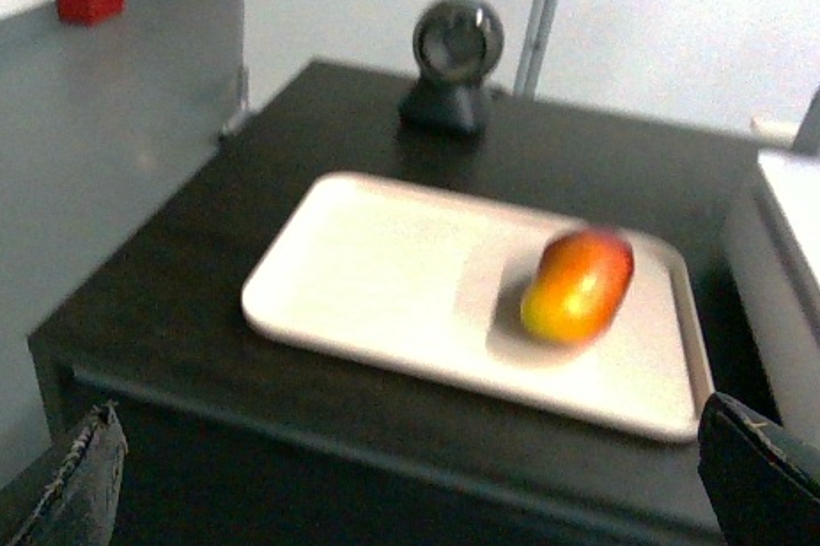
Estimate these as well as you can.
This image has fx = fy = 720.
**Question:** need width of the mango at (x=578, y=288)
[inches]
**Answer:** approx. 2.3in

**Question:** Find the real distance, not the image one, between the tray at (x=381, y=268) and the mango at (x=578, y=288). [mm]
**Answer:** approx. 145mm

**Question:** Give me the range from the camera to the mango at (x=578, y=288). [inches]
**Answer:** approx. 17.7in

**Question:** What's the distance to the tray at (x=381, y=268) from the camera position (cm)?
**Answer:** approx. 53.1cm

